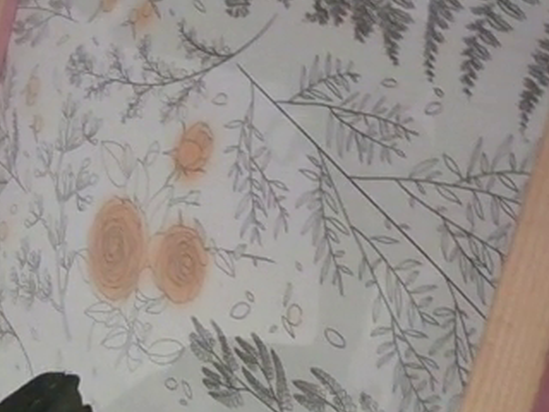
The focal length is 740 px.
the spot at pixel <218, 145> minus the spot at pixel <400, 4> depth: 5.0 centimetres
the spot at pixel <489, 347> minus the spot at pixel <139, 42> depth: -13.7 centimetres
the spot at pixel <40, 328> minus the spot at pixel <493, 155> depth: 14.6 centimetres
